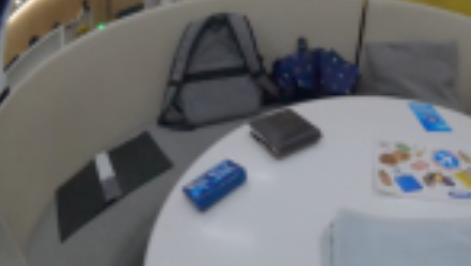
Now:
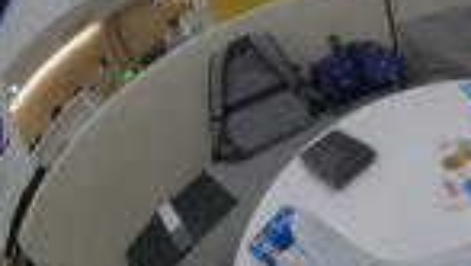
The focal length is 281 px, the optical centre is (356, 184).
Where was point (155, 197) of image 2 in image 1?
[95, 144]
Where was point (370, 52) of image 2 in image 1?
[332, 62]
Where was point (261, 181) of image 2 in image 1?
[198, 152]
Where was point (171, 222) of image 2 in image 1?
[104, 171]
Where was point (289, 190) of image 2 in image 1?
[232, 150]
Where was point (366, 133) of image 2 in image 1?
[316, 118]
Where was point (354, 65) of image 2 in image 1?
[313, 69]
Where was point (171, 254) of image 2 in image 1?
[97, 202]
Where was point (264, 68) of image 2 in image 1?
[232, 49]
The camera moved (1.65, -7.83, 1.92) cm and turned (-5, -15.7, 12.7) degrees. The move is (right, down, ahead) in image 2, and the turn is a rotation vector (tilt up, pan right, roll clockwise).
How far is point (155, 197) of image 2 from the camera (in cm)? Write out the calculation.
Same point in image 1: (95, 144)
Lens distortion: too large to triangulate
Depth ~ 95.0 cm
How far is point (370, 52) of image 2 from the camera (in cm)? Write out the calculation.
Same point in image 1: (332, 62)
Lens distortion: too large to triangulate
Depth ~ 102.7 cm
